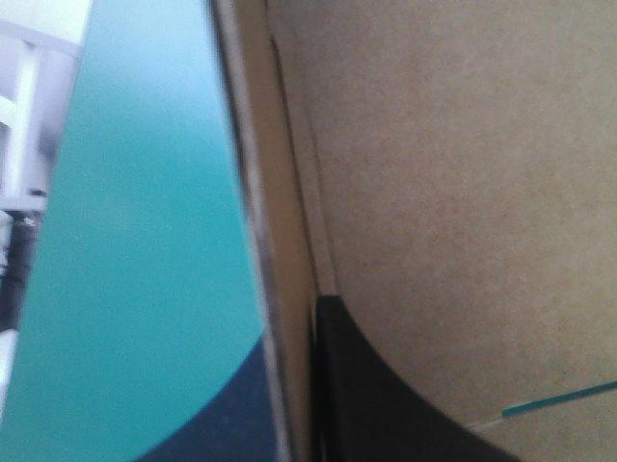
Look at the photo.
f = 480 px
### Is the spot at pixel (246, 422) less than 4 cm out from the lens? Return a boolean.
False

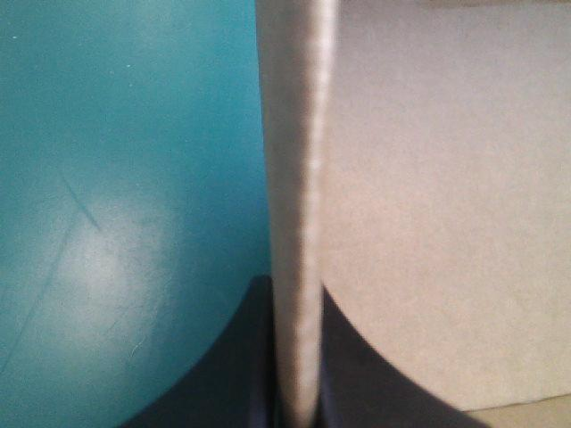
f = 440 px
### Is the spot at pixel (117, 363) less than 10 cm out from the lens? Return a boolean.
False

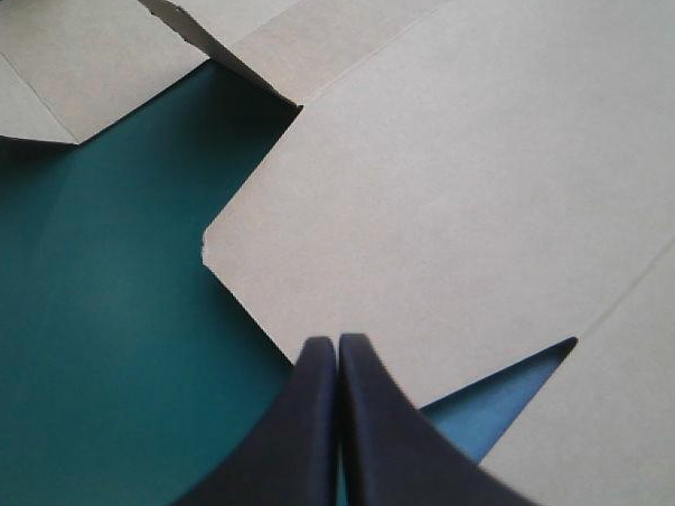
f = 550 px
### Is the spot at pixel (209, 87) less than 56 cm out from the lens? Return a boolean.
True

